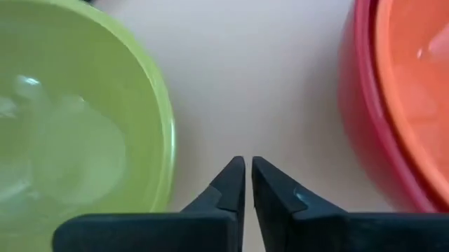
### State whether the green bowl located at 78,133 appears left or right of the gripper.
Easy: left.

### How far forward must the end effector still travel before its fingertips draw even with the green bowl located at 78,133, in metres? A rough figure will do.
0.07 metres or so.

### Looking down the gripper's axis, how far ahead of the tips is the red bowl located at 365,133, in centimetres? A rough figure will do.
1 centimetre in the pointing direction.

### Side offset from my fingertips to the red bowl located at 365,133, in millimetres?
Something like 59 millimetres to the right.

